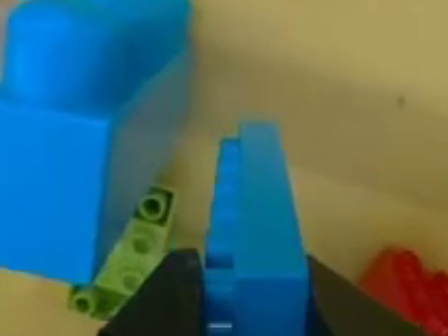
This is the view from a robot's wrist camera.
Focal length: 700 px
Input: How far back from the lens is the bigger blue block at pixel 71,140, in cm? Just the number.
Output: 14.0
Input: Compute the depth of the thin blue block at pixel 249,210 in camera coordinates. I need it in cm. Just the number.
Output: 11.1
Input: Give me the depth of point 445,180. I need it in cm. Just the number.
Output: 27.1
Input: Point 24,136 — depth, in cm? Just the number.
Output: 14.0
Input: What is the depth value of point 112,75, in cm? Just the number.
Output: 14.7
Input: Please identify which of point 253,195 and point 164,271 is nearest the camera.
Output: point 164,271
